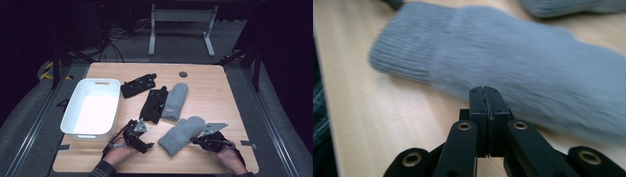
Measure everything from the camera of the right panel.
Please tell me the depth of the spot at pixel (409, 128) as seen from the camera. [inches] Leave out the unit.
5.5

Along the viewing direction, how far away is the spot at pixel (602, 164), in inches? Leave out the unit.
2.0

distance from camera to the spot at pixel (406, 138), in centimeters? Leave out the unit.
13.6

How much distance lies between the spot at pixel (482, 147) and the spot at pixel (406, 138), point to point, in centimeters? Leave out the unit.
8.5

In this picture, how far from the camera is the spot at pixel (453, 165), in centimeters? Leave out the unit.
5.0

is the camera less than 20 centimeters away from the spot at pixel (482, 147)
Yes

